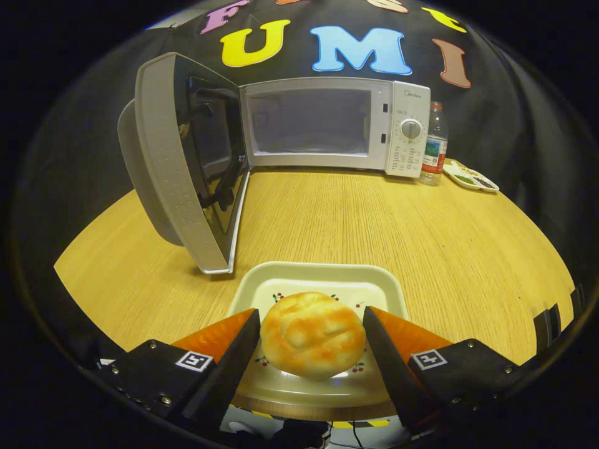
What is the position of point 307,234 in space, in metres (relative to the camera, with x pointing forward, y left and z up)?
(0.263, -0.011, -0.014)

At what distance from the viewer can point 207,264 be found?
0.609 feet

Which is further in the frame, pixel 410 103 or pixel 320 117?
pixel 320 117

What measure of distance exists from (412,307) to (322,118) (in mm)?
390

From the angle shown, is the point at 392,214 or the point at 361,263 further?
the point at 392,214

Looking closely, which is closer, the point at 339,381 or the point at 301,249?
the point at 339,381

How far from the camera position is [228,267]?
195 millimetres

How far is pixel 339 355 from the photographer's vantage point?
97 mm

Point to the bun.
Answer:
(312,335)

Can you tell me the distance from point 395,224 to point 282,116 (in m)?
0.32

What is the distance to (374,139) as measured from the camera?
1.125ft

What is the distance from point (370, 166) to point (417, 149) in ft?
0.36

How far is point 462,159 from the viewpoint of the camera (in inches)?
22.05

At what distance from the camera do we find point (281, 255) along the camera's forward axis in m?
0.24

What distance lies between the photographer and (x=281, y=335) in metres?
0.11

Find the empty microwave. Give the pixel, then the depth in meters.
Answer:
(339, 128), 0.361 meters

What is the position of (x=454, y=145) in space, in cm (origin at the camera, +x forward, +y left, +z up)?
(54.0, -56.4, 34.8)

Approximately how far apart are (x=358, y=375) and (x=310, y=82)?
465 millimetres

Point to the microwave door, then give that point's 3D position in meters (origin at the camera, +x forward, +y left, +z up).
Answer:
[183, 168], at (0.125, 0.084, 0.046)

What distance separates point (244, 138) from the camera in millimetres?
385
